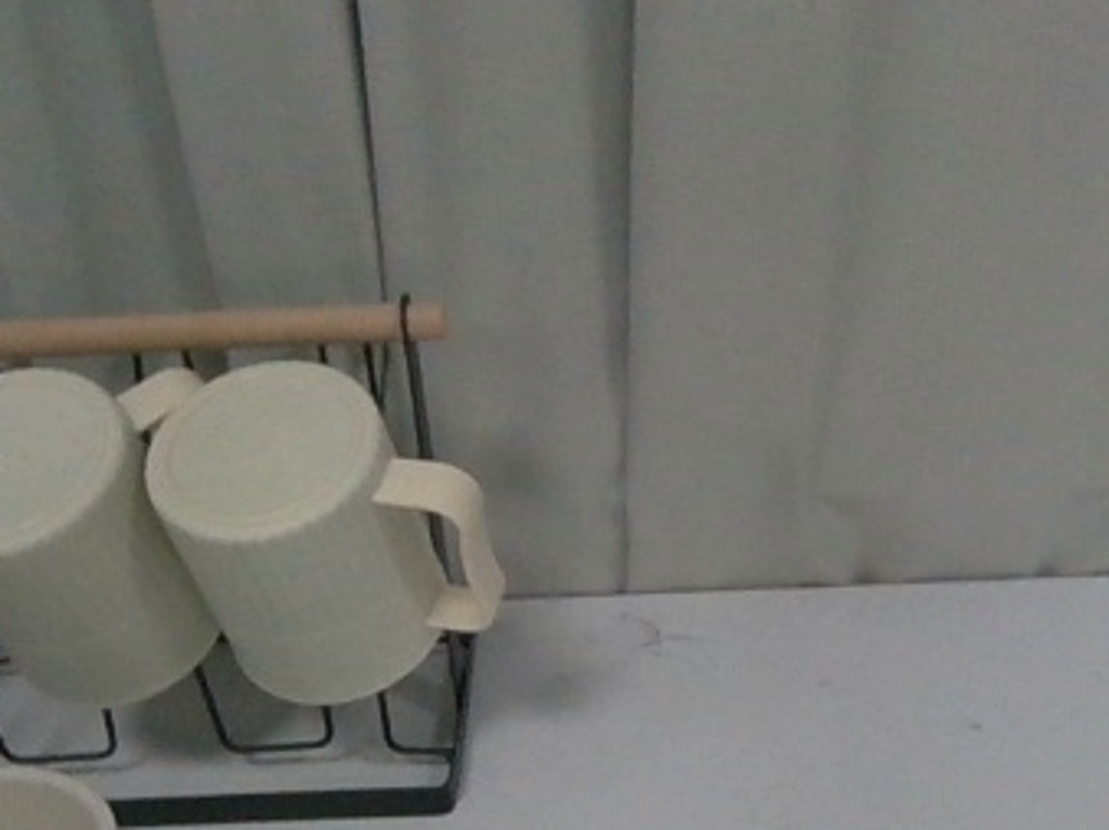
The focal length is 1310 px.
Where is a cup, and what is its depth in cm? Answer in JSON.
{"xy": [293, 516], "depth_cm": 38.9}
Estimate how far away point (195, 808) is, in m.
0.491
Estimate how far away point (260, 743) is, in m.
0.516
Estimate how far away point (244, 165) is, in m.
0.485
